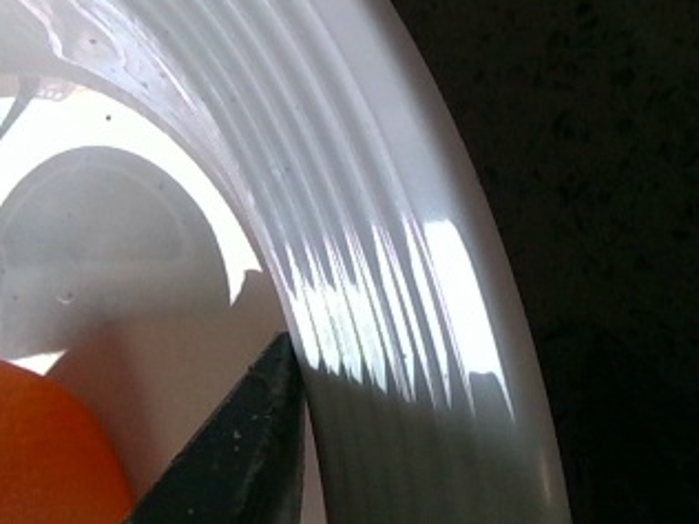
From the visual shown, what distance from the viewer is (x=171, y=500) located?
76 mm

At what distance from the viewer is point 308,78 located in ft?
0.264

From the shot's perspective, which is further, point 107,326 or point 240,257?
point 107,326

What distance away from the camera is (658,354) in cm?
9.6

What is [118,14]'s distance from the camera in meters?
0.105

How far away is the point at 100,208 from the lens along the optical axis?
14.8cm

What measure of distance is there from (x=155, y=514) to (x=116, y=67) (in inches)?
3.04

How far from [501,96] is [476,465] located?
4.8 cm

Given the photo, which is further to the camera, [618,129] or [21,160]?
[21,160]

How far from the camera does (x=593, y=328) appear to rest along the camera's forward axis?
3.95 inches

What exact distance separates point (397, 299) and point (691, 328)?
0.035 metres

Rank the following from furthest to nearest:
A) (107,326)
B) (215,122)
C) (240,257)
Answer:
(107,326), (240,257), (215,122)

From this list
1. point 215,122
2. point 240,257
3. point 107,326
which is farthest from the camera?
point 107,326

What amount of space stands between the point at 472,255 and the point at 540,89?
38 millimetres

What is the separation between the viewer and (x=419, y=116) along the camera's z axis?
0.237 ft

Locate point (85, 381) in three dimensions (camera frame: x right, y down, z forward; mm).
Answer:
(-45, 20, 154)

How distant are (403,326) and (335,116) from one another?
20 mm

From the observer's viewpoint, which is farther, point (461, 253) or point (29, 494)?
point (29, 494)

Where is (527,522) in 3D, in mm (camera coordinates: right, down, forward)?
(14, 21, 73)

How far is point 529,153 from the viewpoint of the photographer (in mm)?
103

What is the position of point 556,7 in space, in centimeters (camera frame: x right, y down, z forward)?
(2.4, -3.0, 9.9)

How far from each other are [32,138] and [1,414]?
0.050 metres

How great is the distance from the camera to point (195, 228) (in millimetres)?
133
